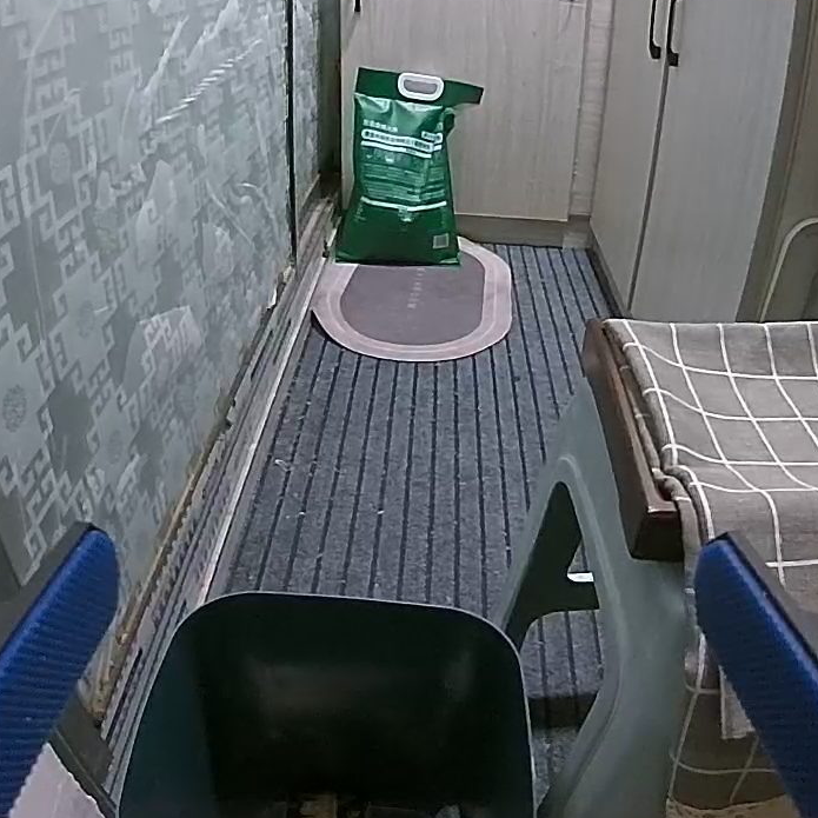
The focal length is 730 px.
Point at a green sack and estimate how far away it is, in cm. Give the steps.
Location: (397, 215)
Endpoints: (398, 262), (420, 74)
Size in pixels = sqrt((420 - 398)**2 + (262 - 74)**2) = 189 px
True size ~ 41.7 cm
Depth = focal length * true size / size in pixels = 730 * 41.7 / 189 = 161.1 cm
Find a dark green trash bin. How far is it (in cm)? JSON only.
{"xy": [279, 699], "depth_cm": 48.5}
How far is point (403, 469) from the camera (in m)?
1.000
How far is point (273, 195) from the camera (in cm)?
108.5
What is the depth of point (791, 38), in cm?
63.3
